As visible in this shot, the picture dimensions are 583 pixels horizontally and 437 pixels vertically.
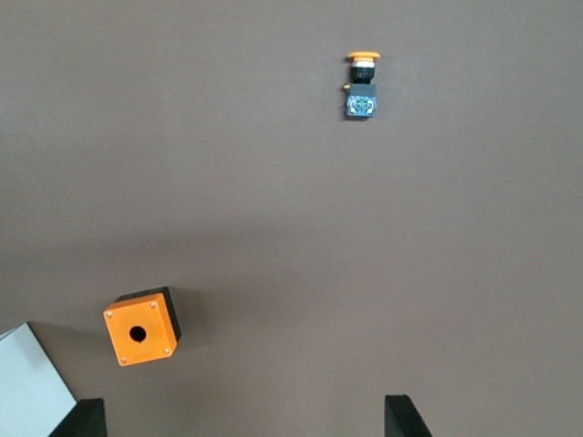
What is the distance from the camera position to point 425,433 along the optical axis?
0.405ft

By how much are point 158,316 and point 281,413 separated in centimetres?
24.1

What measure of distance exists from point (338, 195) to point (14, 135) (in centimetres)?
43.8

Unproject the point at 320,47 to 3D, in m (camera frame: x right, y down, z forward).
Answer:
(0.037, -0.216, 0.605)

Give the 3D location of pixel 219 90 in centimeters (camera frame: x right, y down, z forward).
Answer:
(-9.3, -16.5, 61.3)

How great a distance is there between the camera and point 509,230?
25.46 inches

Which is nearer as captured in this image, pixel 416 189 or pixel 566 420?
pixel 416 189

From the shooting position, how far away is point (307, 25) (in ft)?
1.97

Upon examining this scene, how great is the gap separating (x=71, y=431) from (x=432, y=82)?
59.2cm

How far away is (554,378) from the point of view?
682 mm

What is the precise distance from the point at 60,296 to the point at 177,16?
0.41 meters

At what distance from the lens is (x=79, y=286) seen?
0.65 m

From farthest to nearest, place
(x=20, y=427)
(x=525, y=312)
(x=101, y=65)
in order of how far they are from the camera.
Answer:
(x=525, y=312) > (x=101, y=65) > (x=20, y=427)

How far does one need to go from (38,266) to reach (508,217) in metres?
0.65

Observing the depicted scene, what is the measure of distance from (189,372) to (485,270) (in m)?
0.44

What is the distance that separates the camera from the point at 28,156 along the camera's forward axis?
623mm

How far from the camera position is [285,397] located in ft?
2.24

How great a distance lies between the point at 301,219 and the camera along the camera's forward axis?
64.1 cm

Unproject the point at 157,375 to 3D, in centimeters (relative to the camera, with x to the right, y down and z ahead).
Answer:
(-19.4, 22.7, 67.4)

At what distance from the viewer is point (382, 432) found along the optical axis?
69.3 cm

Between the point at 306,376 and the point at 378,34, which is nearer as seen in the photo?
the point at 378,34

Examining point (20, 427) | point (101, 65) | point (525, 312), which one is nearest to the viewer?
point (20, 427)
